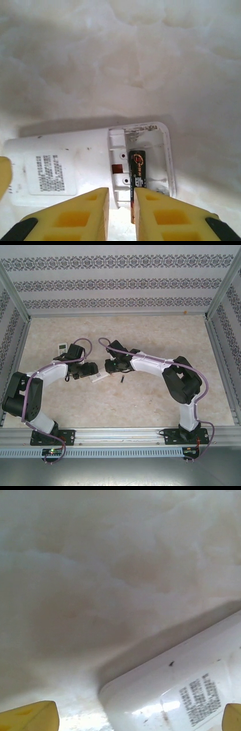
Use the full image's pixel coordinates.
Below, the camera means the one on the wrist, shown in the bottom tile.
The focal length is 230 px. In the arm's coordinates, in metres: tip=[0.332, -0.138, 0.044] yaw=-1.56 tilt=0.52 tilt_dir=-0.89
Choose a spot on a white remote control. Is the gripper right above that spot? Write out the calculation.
White remote control: at (201, 686)
Going straight down, the gripper lands at: (129, 700)
Gap right in the image ≈ 0.040 m
Gap up in the image ≈ 0.002 m
Image right, in the arm's axes = (cos(yaw), sin(yaw)) = (cos(-1.56), sin(-1.56)) = (0.011, -1.000)
Image up, in the arm's axes = (-sin(yaw), cos(yaw)) = (1.000, 0.011)
Move = gap right × image right + gap up × image up = 0.040 × (0.011, -1.000) + 0.002 × (1.000, 0.011) = (0.002, -0.040) m
Target = tip + move = (0.332, -0.138) + (0.002, -0.040) = (0.334, -0.178) m
Distance to move = √(0.002² + (-0.040)²) = 0.040 m
Lined up (within 0.02 m)? 0.040 ≥ 0.02, so no
